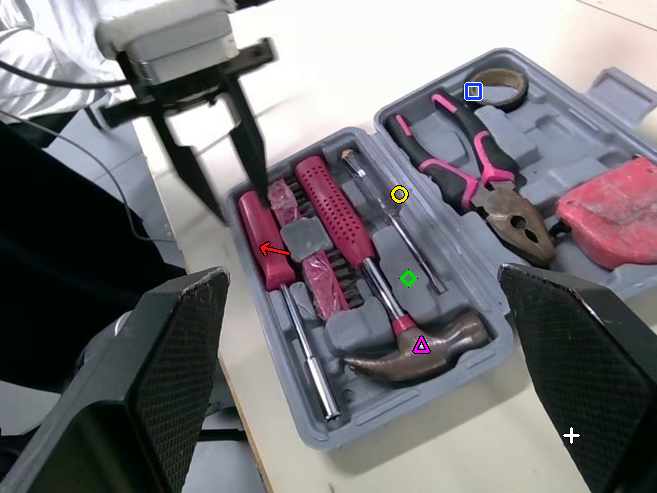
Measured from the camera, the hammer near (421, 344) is 210 millimetres away.
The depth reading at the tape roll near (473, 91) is 298 millimetres.
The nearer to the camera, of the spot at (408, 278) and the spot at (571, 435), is the spot at (571, 435).
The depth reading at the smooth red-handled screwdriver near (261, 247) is 270 millimetres.
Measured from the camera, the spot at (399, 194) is 261 millimetres away.
